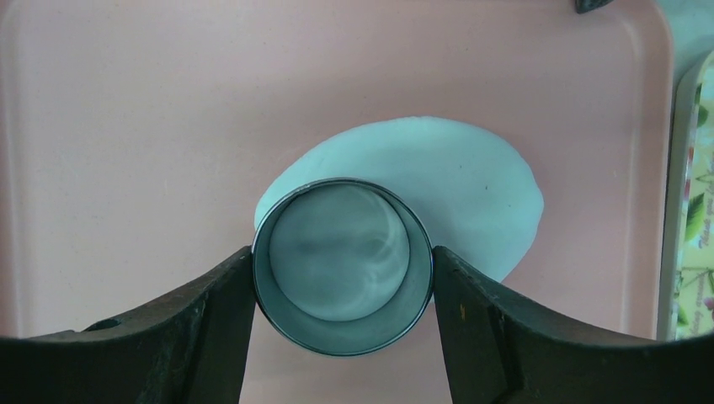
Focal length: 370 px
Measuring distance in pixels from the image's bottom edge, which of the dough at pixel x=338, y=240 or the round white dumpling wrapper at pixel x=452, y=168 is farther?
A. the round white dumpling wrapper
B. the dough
A

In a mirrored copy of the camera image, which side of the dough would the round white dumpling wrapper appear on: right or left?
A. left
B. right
A

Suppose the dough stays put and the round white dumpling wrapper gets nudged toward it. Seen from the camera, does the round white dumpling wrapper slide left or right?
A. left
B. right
A

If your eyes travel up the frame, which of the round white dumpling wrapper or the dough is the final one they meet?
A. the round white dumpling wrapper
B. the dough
A

